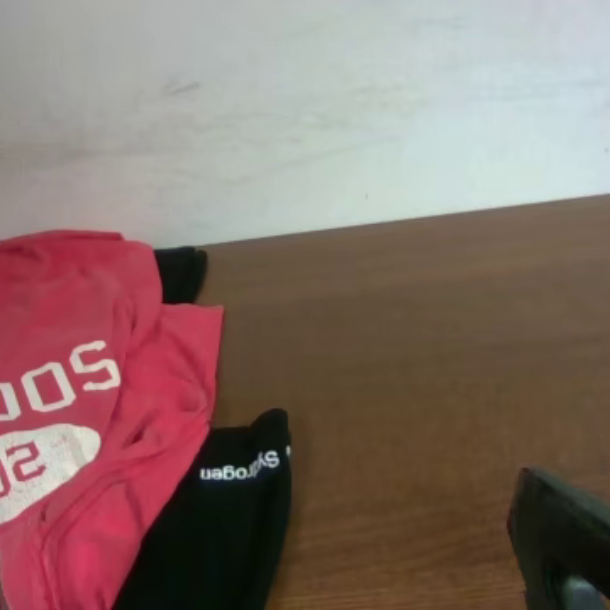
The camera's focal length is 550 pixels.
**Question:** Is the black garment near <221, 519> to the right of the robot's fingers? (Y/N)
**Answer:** N.

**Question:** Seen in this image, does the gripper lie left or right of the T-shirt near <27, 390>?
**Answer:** Right.

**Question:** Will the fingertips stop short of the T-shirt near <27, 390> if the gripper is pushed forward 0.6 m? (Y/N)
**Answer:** N.

